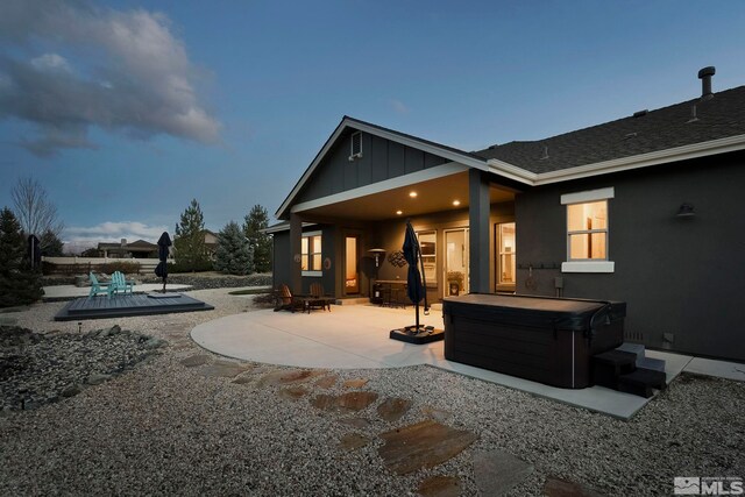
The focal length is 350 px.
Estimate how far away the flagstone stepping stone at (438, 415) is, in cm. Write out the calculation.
Opposite edges: (421, 408), (451, 419)
Physical span: about 30.3 cm
Span in pixels = sqrt((451 - 421)^2 + (419 - 408)^2) = 32 px
Distance = focal length * physical span / span in pixels = 350 * 30.3 / 32 = 331.4 cm
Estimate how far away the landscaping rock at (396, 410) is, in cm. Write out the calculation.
Opposite edges: (376, 408), (410, 408)
Physical span: about 33.1 cm
Span in pixels = 410 - 376 = 34 px
Distance = focal length * physical span / span in pixels = 350 * 33.1 / 34 = 340.7 cm
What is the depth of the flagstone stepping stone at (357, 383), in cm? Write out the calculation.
Opposite edges: (344, 383), (367, 383)
Physical span: about 27.4 cm
Span in pixels = 367 - 344 = 23 px
Distance = focal length * physical span / span in pixels = 350 * 27.4 / 23 = 417.0 cm
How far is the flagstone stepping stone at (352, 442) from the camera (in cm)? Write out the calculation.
Opposite edges: (339, 443), (369, 439)
Physical span: about 23.7 cm
Span in pixels = sqrt((369 - 339)^2 + (443 - 439)^2) = 30 px
Distance = focal length * physical span / span in pixels = 350 * 23.7 / 30 = 276.5 cm
